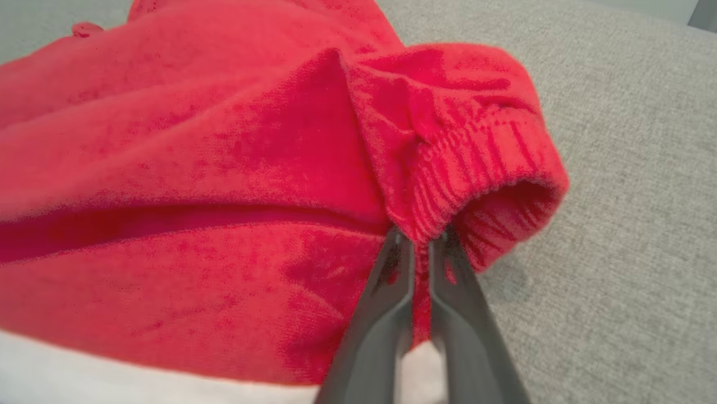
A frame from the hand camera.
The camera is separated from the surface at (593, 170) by 13.9 centimetres.
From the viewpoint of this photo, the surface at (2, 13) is 29.8 centimetres away.
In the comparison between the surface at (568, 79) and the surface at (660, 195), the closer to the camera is the surface at (660, 195).
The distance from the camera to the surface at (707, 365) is 9.4 centimetres.
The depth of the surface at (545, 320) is 10.8 centimetres.
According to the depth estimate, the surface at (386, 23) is 20.3 centimetres from the camera.
